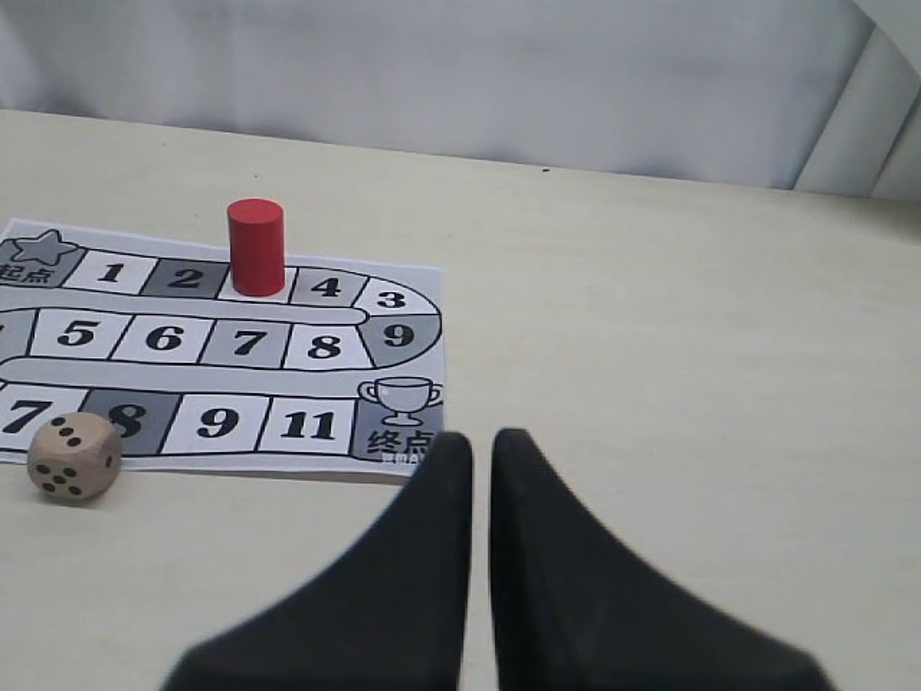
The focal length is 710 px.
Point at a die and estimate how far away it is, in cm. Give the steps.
Position in the image: (75, 458)
Endpoints: (74, 412), (74, 503)
Size in pixels = 503 − 412 = 91 px
True size ≈ 4.0 cm
Distance = focal length × true size / size in pixels = 710 × 4.0 / 91 = 31.2 cm
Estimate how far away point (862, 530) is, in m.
0.37
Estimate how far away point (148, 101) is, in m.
0.67
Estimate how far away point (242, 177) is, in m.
0.61
